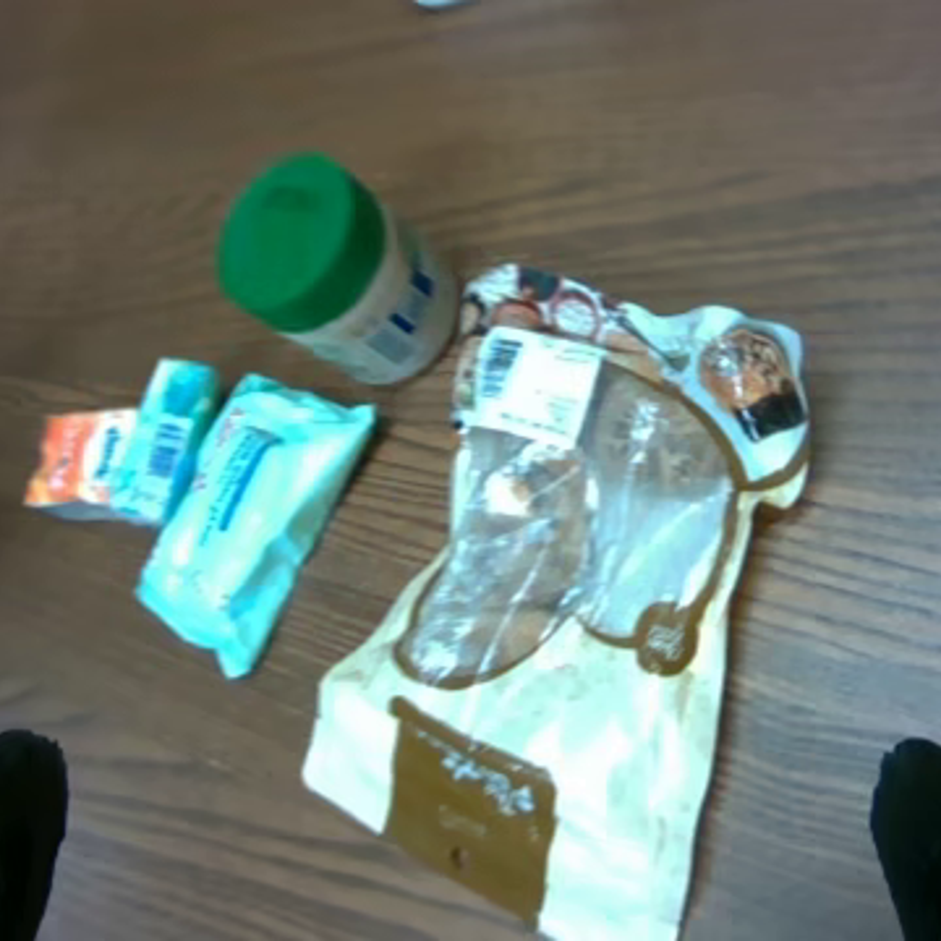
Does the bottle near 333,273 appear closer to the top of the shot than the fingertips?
Yes.
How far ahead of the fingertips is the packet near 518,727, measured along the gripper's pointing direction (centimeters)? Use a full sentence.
The forward offset of the packet near 518,727 from the gripper's fingertips along the gripper's axis is 14.4 cm.
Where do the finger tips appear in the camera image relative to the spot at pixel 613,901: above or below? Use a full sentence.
The finger tips appear above the spot at pixel 613,901 in the camera image.
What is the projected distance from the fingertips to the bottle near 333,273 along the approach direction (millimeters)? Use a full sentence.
The forward offset of the bottle near 333,273 from the gripper's fingertips along the gripper's axis is 233 mm.
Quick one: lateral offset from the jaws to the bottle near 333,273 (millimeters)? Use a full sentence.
Centering the tool tip on the bottle near 333,273 calls for a sideways translation of 52 mm to the left.
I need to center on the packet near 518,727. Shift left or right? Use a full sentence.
The side of the gripper that the packet near 518,727 is on is the right.
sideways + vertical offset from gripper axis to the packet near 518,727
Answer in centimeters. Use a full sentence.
Aligning the claw with the packet near 518,727 in the end effector's frame takes 1.4 cm to the right and 12.1 cm down.
